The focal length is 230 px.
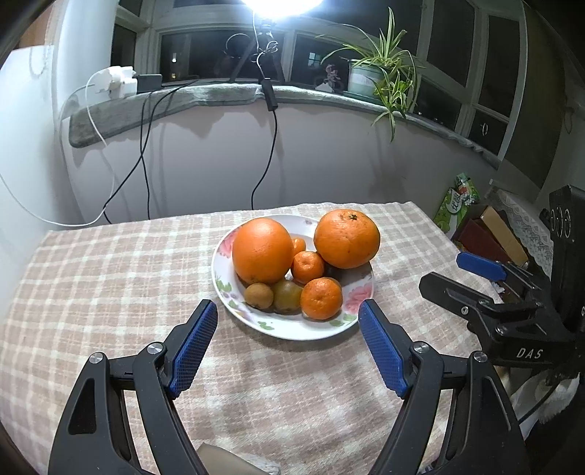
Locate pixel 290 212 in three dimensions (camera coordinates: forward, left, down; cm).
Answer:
(37.5, -0.5, -5.2)

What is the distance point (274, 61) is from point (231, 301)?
1.609 ft

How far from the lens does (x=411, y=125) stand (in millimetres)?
487

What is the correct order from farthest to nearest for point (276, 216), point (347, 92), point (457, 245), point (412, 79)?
point (457, 245), point (347, 92), point (412, 79), point (276, 216)

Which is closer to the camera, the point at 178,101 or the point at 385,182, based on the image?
the point at 178,101

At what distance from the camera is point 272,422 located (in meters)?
0.141

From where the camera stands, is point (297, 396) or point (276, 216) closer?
point (297, 396)

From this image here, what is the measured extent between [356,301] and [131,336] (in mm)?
239

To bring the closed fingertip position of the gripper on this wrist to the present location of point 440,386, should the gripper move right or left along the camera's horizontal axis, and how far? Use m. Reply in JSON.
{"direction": "right", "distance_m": 0.050}

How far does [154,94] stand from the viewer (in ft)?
0.984

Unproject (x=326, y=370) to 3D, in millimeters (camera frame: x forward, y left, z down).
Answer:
(183, -36, 118)

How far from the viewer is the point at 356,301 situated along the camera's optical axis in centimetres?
22.0

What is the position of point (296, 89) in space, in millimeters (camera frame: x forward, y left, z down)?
(382, -18, -313)

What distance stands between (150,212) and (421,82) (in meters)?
1.704

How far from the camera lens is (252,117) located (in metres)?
0.401

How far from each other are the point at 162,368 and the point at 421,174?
77.6cm

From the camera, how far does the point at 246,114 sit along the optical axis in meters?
0.393

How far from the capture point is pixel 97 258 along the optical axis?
9.36 inches

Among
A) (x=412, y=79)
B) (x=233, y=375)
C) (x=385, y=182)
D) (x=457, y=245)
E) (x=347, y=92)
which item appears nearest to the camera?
(x=233, y=375)

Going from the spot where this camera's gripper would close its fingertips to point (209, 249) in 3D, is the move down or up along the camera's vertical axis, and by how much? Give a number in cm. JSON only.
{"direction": "up", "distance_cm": 2.7}

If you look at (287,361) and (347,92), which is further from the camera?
(347,92)

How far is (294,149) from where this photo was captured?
475 millimetres

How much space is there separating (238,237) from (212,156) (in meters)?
0.295

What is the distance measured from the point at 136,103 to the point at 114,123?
0.208 feet

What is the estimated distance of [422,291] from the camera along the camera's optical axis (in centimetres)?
13.1

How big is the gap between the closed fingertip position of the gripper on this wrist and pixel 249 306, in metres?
0.089

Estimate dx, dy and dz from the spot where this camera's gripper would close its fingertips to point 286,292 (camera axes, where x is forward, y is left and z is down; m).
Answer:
(0.083, 0.001, 0.012)
